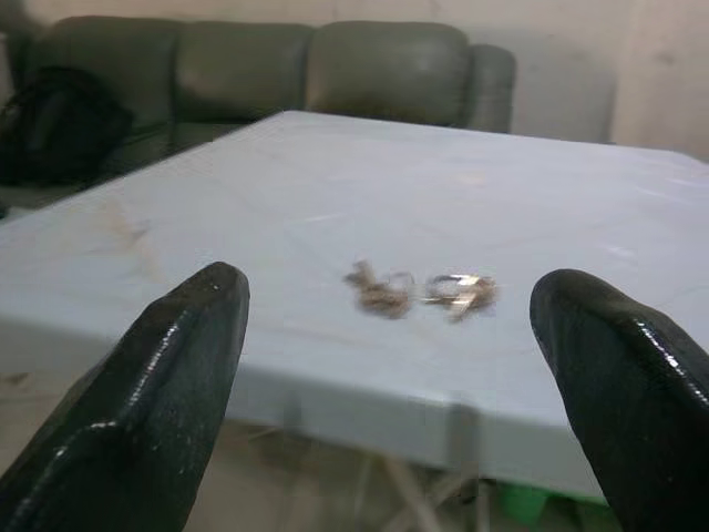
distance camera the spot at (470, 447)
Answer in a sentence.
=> The spot at (470, 447) appears at a camera distance of 0.209 m.
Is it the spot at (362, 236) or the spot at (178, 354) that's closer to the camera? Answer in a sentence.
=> For the spot at (362, 236) versus the spot at (178, 354), closer to the camera is the spot at (178, 354).
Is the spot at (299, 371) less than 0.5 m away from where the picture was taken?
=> Yes
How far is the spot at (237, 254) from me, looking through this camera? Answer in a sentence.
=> From the viewpoint of this photo, the spot at (237, 254) is 0.340 m away.
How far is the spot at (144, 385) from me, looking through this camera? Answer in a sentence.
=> The depth of the spot at (144, 385) is 0.060 m.
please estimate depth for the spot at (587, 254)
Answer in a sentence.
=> In this image, the depth of the spot at (587, 254) is roughly 0.375 m.
